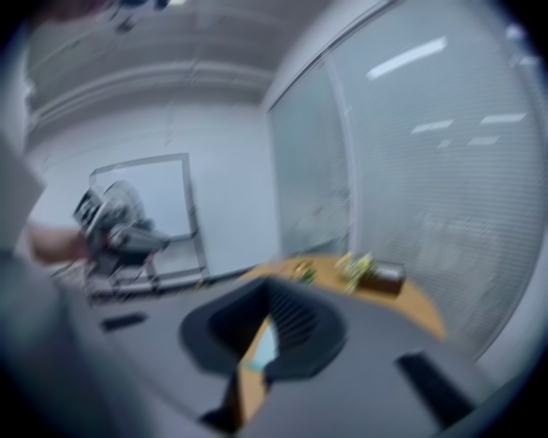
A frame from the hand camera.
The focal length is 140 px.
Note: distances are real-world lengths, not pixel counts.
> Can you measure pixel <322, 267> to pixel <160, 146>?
That's roughly 2354 mm.
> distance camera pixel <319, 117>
The camera is 979 mm from pixel <319, 117>.
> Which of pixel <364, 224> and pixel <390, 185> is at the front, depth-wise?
Pixel <390, 185> is nearer the lens.
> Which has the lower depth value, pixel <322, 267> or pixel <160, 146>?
Pixel <322, 267>, by the look of it.
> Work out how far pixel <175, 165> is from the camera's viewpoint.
Maybe 1298 mm.
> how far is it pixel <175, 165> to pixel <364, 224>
Close to 1937 mm.
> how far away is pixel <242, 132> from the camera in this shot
Looks like 1847 mm.
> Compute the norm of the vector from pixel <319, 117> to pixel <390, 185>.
About 818 mm, straight-line.
